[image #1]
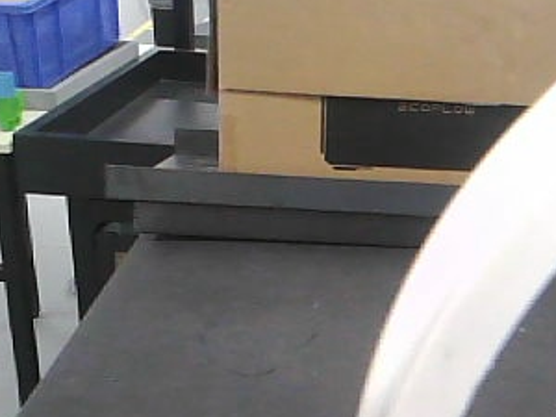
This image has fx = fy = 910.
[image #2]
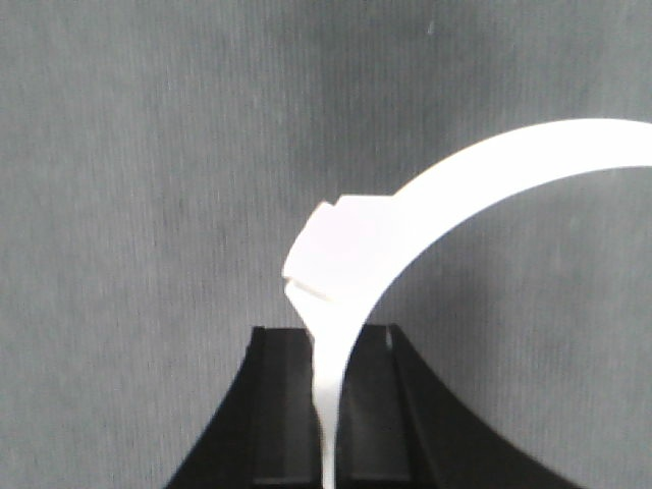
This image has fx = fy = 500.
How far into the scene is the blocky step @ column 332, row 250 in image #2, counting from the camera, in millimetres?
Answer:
About 99 millimeters.
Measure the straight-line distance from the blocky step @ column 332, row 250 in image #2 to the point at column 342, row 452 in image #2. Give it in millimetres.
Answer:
About 36 millimeters.
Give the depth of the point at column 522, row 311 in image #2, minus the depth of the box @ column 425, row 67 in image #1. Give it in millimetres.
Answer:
-744 millimeters.
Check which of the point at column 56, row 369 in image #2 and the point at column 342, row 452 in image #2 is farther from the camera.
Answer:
The point at column 56, row 369 in image #2.
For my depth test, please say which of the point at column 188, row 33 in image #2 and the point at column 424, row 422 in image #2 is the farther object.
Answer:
The point at column 188, row 33 in image #2.
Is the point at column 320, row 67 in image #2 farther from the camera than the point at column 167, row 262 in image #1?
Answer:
Nope.
